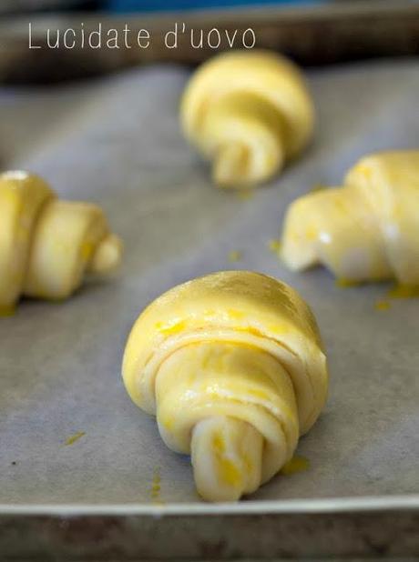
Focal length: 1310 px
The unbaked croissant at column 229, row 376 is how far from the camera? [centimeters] approx. 34.3 centimeters
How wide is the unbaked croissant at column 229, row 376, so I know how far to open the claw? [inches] approx. 2.1 inches
